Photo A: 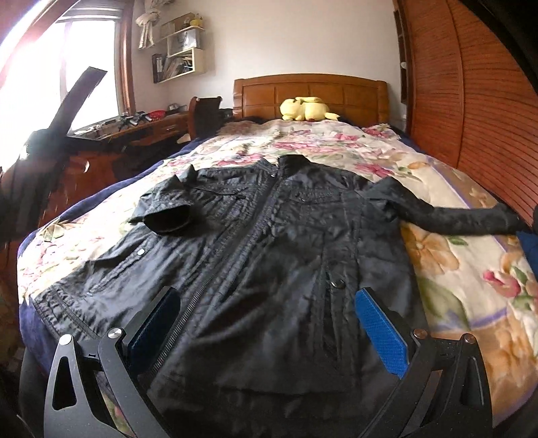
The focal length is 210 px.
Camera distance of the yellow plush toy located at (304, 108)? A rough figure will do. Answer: roughly 1.5 m
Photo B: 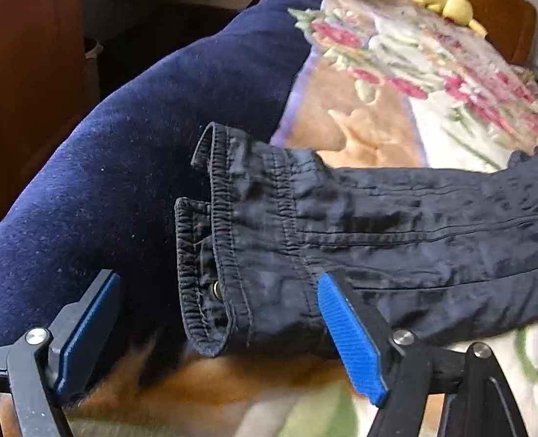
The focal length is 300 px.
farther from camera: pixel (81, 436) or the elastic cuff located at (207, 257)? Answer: the elastic cuff located at (207, 257)
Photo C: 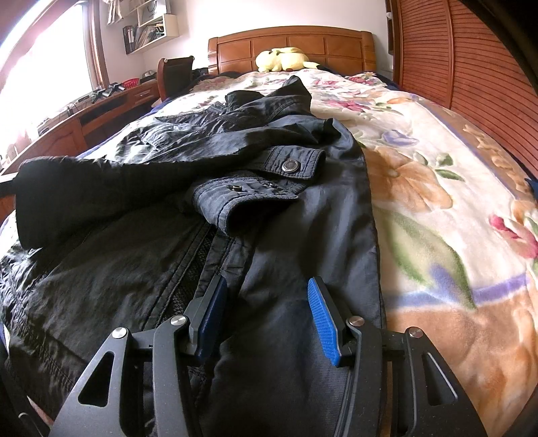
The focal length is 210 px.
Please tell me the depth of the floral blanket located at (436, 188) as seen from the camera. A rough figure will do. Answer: roughly 0.2 m
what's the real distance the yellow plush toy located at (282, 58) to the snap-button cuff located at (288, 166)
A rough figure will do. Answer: roughly 1.5 m
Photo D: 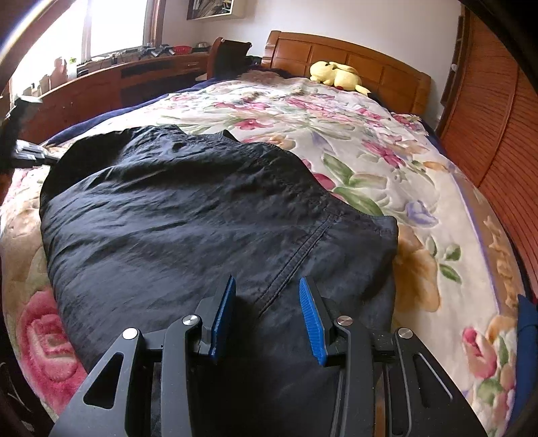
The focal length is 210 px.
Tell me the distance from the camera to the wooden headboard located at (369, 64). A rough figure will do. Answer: roughly 1.2 m
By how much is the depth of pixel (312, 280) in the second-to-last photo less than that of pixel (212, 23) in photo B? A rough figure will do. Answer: 0.6 m
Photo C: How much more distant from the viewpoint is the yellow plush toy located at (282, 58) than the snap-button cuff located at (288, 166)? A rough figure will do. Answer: roughly 1.0 m
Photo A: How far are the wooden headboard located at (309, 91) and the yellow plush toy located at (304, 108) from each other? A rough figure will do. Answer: roughly 0.3 m
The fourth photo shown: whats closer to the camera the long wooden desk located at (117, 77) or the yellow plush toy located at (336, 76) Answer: the long wooden desk
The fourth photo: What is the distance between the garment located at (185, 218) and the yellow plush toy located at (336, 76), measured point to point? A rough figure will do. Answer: roughly 1.6 m
